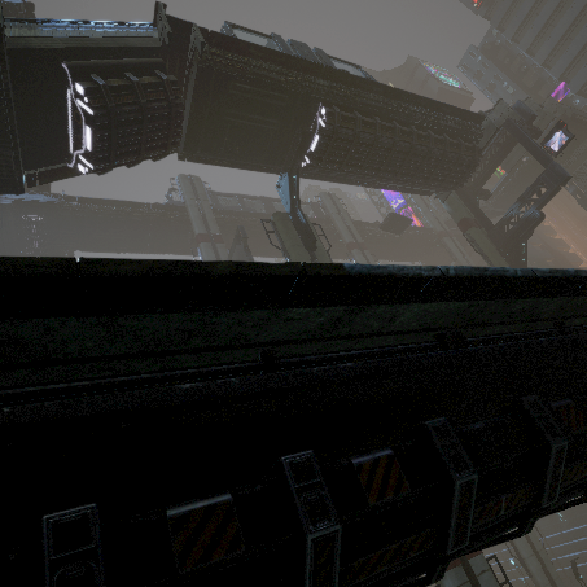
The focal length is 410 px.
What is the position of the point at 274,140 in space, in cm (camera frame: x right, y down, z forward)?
(-91, -759, 2212)

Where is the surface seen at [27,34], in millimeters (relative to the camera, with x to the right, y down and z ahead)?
(-8449, -8164, 14768)

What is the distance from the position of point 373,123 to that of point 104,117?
517 inches

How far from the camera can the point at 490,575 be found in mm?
13008

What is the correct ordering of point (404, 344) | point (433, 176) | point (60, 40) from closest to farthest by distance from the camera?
point (404, 344), point (60, 40), point (433, 176)

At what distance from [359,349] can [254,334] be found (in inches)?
50.0

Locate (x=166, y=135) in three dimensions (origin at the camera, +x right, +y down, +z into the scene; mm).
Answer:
(-5152, -6357, 18169)

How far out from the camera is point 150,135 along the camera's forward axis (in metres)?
17.4

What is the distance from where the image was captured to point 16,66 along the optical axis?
555 inches

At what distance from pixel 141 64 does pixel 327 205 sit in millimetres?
31131

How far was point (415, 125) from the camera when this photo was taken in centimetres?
2428

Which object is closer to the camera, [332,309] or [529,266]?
[332,309]

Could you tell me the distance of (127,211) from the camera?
1463 inches

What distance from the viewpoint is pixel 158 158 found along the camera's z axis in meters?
19.0

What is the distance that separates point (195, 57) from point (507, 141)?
923 inches

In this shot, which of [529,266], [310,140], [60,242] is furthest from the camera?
[529,266]

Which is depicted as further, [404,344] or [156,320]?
[404,344]

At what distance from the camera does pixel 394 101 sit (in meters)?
23.3

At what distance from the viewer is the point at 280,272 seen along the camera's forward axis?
8.39ft

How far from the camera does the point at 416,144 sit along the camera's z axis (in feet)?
79.2

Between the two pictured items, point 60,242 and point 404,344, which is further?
point 60,242

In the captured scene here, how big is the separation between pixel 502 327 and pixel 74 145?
16787mm

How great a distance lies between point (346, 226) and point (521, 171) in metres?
20.0
